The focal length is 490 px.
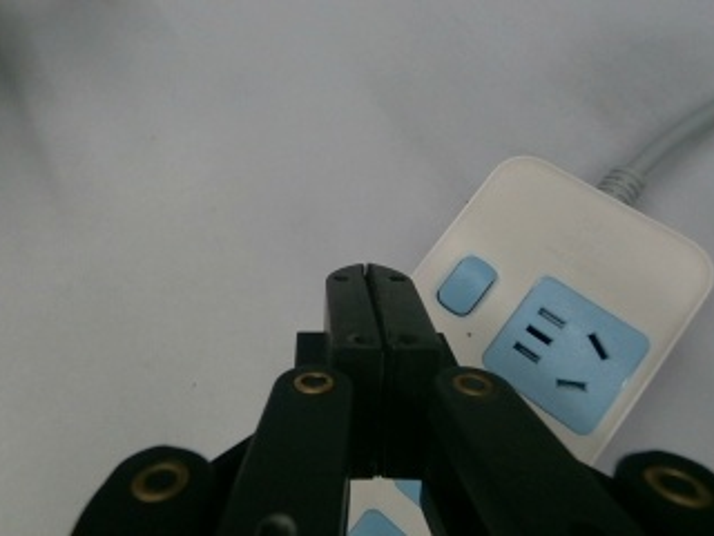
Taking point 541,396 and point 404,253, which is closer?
point 541,396

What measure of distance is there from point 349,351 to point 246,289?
124mm

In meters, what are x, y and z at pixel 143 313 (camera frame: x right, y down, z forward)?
(-0.088, 0.019, 0.192)

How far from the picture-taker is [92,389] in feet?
0.606

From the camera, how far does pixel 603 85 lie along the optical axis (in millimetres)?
199

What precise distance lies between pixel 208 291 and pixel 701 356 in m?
0.174

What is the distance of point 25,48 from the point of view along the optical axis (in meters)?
0.249

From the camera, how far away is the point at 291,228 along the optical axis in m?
0.196

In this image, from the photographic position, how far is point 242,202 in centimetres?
20.3

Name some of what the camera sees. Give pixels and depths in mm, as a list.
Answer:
- end socket [565, 356]: 142 mm
- small blue switch [467, 282]: 151 mm

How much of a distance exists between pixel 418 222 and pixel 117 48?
0.184 metres

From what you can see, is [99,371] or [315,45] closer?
[99,371]

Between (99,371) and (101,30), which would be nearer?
(99,371)

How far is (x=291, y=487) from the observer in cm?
5.0

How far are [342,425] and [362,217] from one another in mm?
139

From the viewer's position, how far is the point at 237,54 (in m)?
0.228

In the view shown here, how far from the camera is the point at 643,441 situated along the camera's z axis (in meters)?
0.160

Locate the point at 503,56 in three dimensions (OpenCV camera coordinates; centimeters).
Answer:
(6.1, -8.9, 20.9)
